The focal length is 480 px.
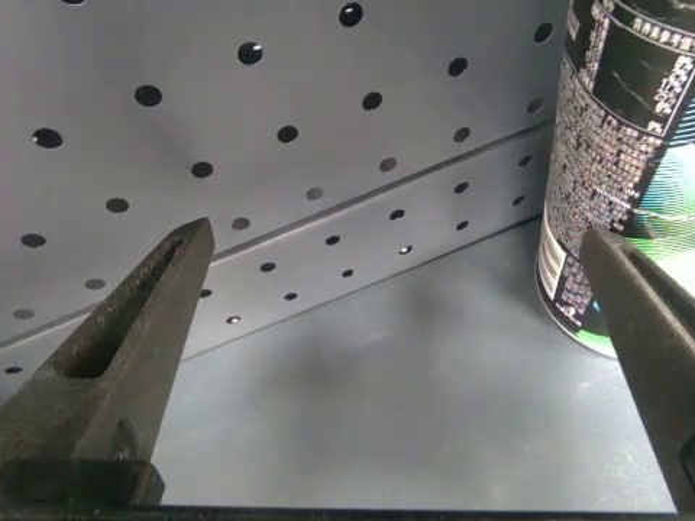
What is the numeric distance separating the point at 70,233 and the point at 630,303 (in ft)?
0.48

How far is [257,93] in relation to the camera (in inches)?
4.70

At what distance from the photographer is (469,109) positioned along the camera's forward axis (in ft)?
0.47

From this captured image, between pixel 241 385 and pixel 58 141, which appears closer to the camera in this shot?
pixel 58 141

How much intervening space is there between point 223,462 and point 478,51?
6.44 inches

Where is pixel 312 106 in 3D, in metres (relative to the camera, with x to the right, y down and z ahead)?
(-0.009, -0.041, 0.127)

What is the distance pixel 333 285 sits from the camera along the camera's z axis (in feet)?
0.64

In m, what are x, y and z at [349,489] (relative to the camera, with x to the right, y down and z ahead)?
(0.001, 0.080, 0.165)

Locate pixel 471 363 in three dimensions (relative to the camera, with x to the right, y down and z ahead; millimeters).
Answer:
(48, 40, 180)

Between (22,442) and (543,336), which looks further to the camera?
(543,336)

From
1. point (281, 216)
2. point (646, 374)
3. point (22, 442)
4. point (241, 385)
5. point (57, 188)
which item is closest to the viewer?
point (22, 442)

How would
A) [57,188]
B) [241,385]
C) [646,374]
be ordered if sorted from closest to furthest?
[646,374] < [57,188] < [241,385]

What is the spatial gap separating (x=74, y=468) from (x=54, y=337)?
0.412 feet

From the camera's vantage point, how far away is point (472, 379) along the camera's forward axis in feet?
0.58

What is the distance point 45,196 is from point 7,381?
98mm

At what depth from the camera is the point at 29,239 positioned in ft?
0.44

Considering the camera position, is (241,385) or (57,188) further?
(241,385)

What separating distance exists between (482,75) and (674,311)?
80 mm

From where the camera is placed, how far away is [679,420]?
8.5cm

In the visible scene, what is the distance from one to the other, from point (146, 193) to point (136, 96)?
31 mm

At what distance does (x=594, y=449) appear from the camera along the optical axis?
0.16 meters

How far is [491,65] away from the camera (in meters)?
0.13

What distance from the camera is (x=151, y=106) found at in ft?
0.38
